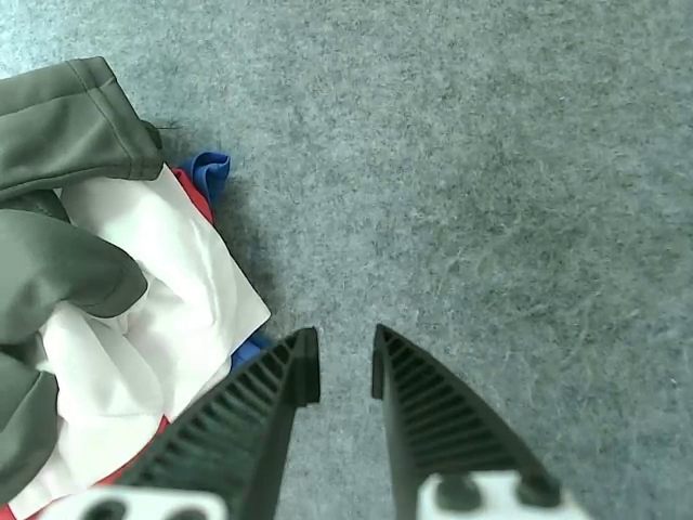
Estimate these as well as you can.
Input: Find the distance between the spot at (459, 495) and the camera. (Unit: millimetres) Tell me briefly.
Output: The estimated depth of the spot at (459, 495) from the camera is 71 mm.
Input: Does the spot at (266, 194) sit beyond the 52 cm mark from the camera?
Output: no
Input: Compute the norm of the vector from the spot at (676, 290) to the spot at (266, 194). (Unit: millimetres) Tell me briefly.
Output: Taking depth into account, the spot at (676, 290) and the spot at (266, 194) are 244 mm apart.
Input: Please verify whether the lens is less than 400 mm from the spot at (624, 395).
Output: yes
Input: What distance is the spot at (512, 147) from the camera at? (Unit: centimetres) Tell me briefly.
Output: The z-distance from the camera to the spot at (512, 147) is 29.5 cm.
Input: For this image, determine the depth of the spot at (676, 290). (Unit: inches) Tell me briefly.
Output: From where the picture was taken, the spot at (676, 290) is about 10.9 in away.
